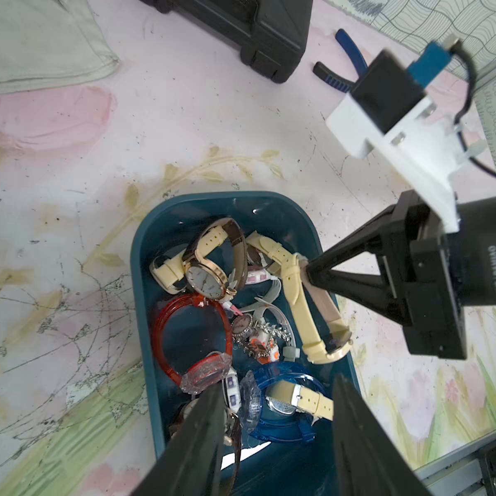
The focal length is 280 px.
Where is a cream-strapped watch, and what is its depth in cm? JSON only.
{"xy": [294, 283], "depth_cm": 21.2}
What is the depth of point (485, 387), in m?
0.434
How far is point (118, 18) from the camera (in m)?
0.307
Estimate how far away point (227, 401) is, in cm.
22.7
